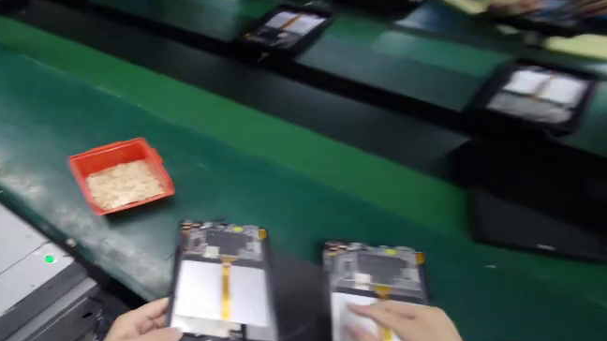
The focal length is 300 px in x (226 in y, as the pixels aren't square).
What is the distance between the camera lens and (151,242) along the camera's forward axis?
0.388 metres

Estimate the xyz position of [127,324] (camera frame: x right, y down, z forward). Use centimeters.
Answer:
(-15.6, 20.0, 23.2)

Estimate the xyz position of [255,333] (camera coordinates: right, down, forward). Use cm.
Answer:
(-3.5, 21.9, 29.0)

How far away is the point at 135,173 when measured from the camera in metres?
0.444

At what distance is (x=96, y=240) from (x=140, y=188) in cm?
13.2

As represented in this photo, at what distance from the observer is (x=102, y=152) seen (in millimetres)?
402

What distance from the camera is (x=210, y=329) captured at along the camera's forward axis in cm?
27.0

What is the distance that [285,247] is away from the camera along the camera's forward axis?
0.431 meters

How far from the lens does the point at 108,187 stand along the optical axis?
0.411 m

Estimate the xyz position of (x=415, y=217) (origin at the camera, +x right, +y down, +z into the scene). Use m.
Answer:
(0.145, 0.092, 0.528)

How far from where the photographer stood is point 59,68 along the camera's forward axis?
23.76 inches

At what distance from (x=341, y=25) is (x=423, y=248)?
0.809m

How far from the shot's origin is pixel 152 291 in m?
0.322

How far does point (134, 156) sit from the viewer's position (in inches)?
17.27
